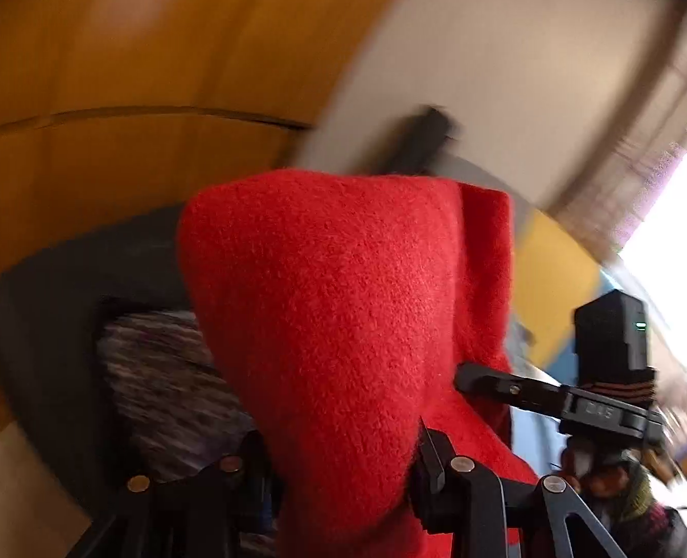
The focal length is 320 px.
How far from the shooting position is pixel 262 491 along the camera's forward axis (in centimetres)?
6.5

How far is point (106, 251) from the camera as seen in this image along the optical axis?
38.5 cm

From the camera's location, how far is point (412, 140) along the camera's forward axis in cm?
111.6

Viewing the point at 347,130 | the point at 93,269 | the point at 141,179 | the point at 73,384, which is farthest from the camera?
the point at 347,130

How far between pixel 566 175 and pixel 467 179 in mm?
493

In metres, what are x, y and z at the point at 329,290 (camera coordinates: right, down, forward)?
(-0.004, 0.003, 0.081)

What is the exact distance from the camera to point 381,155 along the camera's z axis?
4.186 feet

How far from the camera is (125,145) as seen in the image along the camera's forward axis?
1.758 ft

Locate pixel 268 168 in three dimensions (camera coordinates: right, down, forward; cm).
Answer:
(-28.0, -42.8, 113.4)

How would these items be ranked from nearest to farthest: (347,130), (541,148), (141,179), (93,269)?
(93,269)
(141,179)
(541,148)
(347,130)

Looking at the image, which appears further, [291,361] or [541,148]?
[541,148]

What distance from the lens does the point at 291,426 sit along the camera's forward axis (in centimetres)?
7.2

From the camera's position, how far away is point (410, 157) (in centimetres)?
112.4

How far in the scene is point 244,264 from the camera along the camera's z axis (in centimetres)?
8.0

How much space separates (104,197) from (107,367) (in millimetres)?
517

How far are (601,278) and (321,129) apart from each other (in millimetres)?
1364

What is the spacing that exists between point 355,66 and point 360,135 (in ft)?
1.136

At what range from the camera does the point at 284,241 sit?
0.082 m

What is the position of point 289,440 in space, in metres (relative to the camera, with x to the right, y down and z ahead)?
(-0.014, 0.040, 0.072)

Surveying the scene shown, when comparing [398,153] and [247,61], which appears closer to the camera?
[247,61]

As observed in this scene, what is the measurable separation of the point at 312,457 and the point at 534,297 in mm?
1172

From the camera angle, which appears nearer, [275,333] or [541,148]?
[275,333]

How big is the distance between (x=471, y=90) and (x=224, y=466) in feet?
4.693
